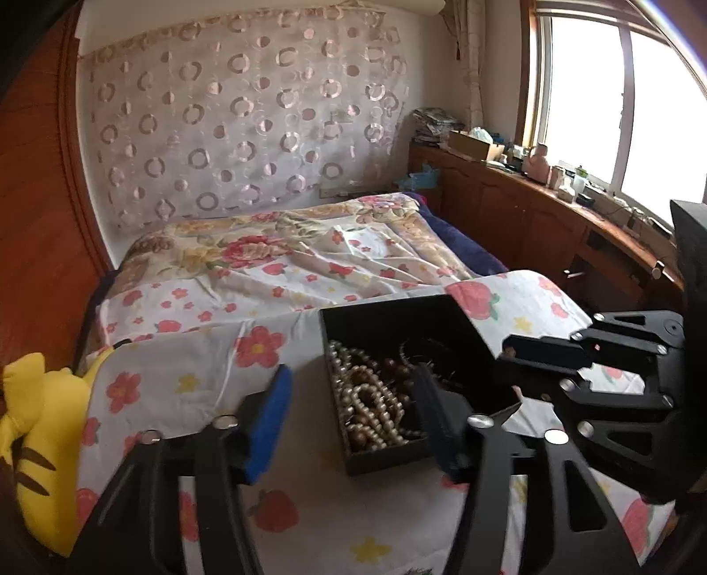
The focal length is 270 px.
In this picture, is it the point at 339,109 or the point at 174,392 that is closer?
the point at 174,392

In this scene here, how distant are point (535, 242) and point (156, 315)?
1.654 m

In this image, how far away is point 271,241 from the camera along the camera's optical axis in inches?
39.49

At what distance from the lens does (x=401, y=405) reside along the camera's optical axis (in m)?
0.192

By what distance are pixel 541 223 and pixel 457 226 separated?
26.29 inches

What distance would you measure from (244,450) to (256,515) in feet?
0.435

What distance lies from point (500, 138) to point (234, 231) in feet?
6.045

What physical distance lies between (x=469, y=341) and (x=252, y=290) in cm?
65.8

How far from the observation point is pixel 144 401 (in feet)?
0.652

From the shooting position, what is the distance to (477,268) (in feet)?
2.996

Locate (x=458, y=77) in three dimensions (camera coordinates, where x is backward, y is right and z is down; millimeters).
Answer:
(-1479, 832, -1762)

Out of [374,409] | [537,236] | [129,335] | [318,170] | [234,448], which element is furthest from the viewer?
[318,170]

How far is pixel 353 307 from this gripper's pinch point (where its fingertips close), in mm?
107

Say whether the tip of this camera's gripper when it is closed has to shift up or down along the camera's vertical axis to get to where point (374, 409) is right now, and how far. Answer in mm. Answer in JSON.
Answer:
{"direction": "down", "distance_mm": 44}

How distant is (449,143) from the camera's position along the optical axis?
5.114ft

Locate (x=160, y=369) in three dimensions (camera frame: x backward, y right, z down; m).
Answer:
(-0.231, -0.207, 0.073)

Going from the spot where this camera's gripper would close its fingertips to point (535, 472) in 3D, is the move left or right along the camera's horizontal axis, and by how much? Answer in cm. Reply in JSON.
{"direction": "right", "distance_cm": 5.6}

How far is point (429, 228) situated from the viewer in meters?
1.095

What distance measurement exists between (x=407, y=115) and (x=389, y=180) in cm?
57.8

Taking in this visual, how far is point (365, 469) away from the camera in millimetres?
165

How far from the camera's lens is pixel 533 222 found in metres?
1.156

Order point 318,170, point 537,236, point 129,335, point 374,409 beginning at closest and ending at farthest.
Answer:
point 374,409, point 129,335, point 537,236, point 318,170

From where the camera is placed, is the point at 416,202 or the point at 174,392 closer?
the point at 174,392

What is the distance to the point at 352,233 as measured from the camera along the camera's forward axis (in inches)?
41.44

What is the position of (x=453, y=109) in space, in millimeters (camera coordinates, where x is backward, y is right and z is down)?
(-1707, 823, -1566)

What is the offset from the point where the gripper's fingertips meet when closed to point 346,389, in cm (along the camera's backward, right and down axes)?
(-7.1, -0.5, 3.3)

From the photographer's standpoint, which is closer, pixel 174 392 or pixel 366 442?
pixel 366 442
